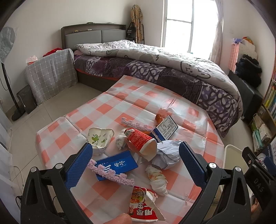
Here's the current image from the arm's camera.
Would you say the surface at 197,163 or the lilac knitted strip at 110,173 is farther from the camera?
The lilac knitted strip at 110,173

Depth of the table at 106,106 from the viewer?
0.457 m

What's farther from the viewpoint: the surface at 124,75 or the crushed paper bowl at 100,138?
The surface at 124,75

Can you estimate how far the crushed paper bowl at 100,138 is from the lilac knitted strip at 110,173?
0.126 m

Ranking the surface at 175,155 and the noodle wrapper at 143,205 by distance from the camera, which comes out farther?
The surface at 175,155

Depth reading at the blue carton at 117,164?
0.236 m

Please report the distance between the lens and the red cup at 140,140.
0.244 m

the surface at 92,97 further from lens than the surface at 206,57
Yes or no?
No

